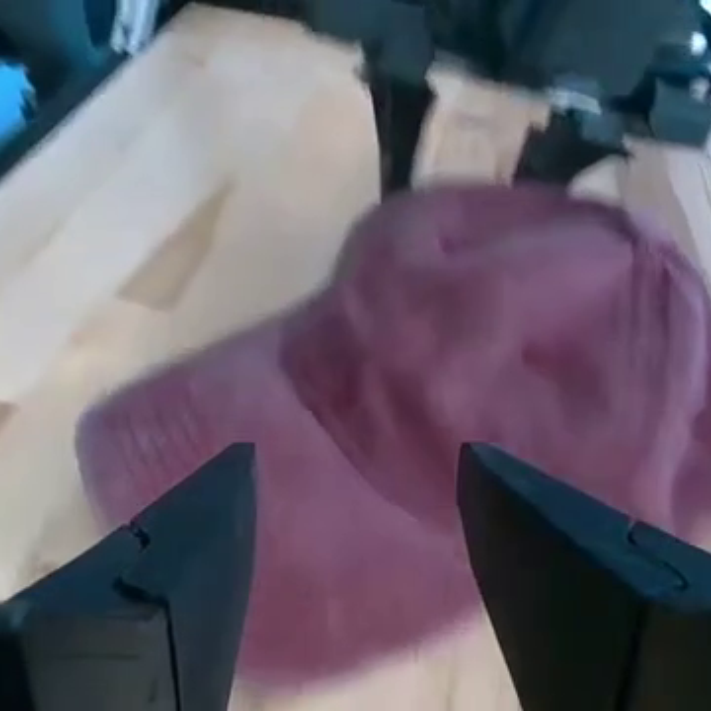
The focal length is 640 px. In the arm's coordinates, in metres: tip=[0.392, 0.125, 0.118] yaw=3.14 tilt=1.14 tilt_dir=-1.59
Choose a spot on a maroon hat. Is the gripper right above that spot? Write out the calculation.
Maroon hat: at (346, 384)
Spot straight below the gripper: (329, 694)
Error right in the image ≈ 0.007 m
Error up in the image ≈ 0.097 m
Image right, in the arm's axes = (cos(yaw), sin(yaw)) = (cos(3.14), sin(3.14)) = (-1.000, 0.002)
Image up, in the arm's axes = (-sin(yaw), cos(yaw)) = (-0.002, -1.000)
Move = error right · image right + error up · image up = 0.007 · (-1.000, 0.002) + 0.097 · (-0.002, -1.000) = (-0.007, -0.097) m
Goal = tip + move = (0.392, 0.125) + (-0.007, -0.097) = (0.385, 0.028) m
Distance to move = √((-0.007)² + (-0.097)²) = 0.097 m
Lined up (within 0.02 m)? 0.097 ≥ 0.02, so no
